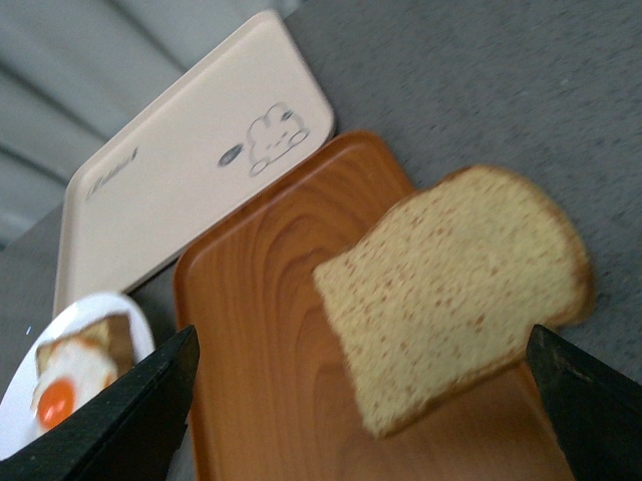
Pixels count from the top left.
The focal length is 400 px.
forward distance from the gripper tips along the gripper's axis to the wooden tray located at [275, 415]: 9.8 centimeters
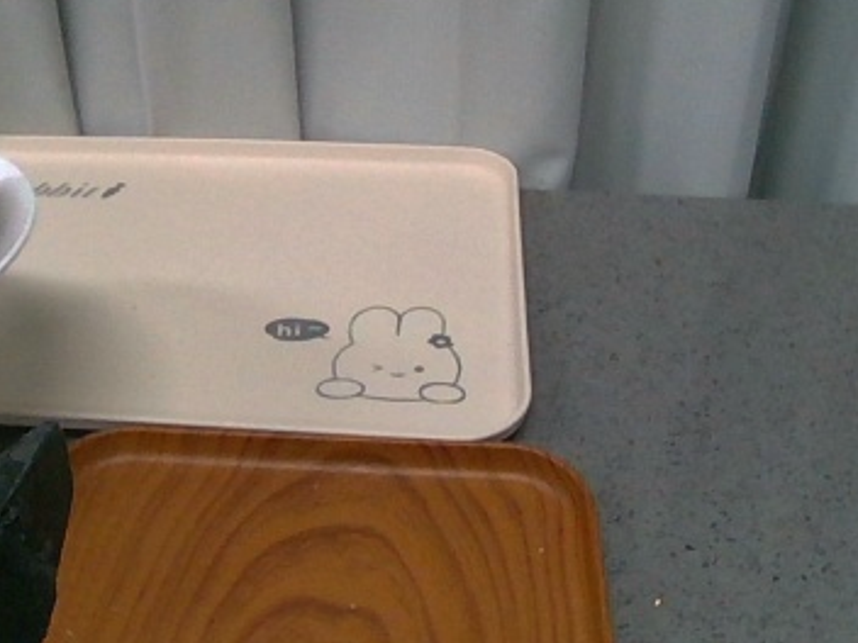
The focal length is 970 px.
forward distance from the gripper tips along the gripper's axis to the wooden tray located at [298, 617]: 15.6 centimeters
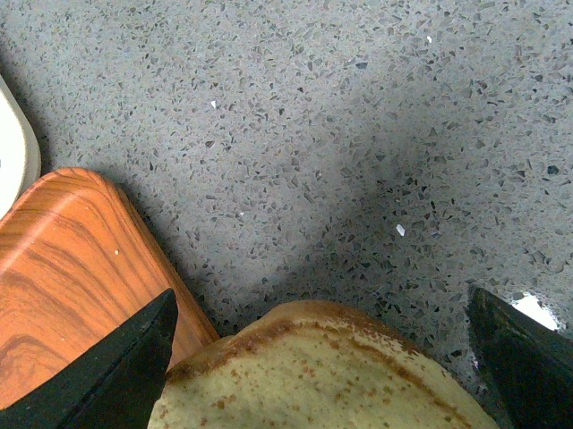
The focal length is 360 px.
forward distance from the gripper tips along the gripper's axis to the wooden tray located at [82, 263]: 4.1 centimeters
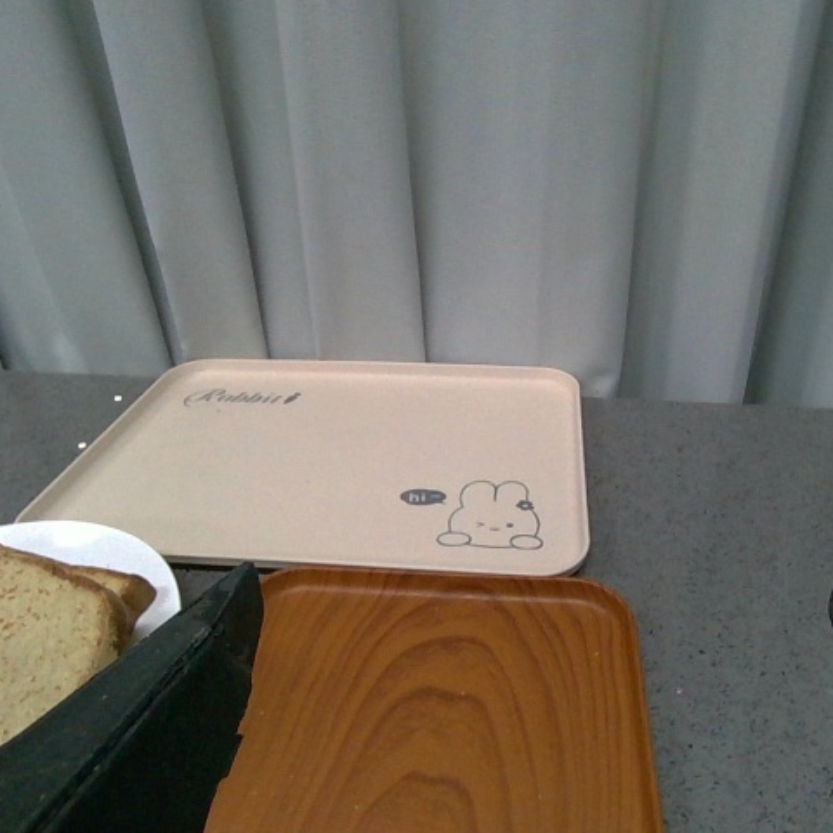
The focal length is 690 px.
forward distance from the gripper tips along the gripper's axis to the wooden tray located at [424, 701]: 15.6 centimeters
